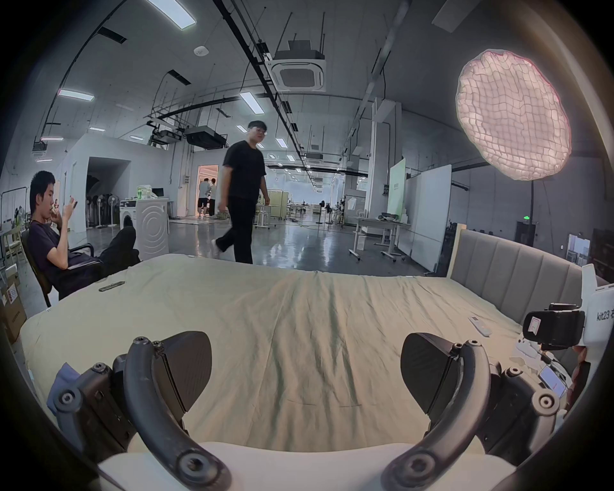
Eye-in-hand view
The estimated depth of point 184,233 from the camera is 4.02 meters.
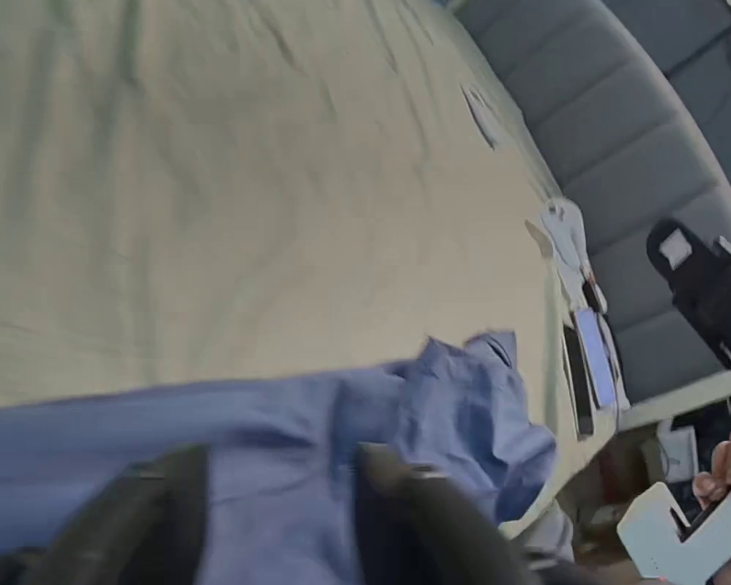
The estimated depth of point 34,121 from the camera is 0.17 meters.
